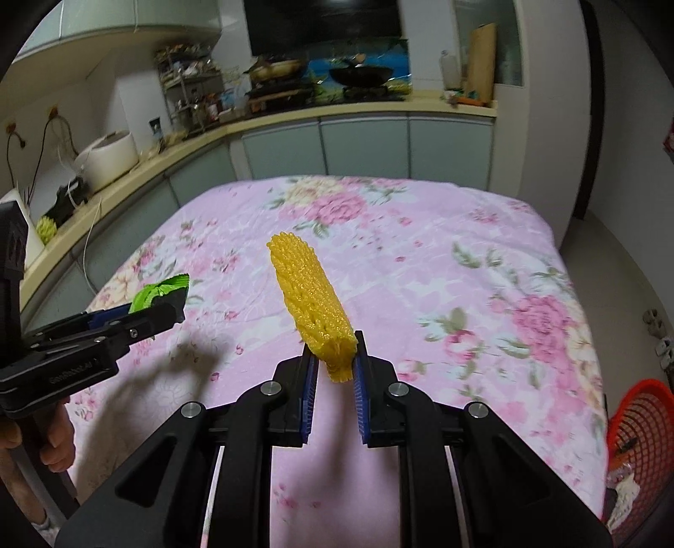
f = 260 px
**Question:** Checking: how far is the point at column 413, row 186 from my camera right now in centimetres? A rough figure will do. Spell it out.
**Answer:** thirty-eight centimetres

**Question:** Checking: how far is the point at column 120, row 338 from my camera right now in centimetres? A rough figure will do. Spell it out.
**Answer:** ten centimetres

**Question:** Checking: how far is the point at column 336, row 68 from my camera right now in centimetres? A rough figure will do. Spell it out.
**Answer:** ninety centimetres

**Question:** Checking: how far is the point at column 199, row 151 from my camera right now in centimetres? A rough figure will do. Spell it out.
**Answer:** eighty-three centimetres

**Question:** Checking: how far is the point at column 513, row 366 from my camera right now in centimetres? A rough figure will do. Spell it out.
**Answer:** fifteen centimetres

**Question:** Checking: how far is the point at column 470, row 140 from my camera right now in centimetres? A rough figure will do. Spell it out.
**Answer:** eighty-seven centimetres

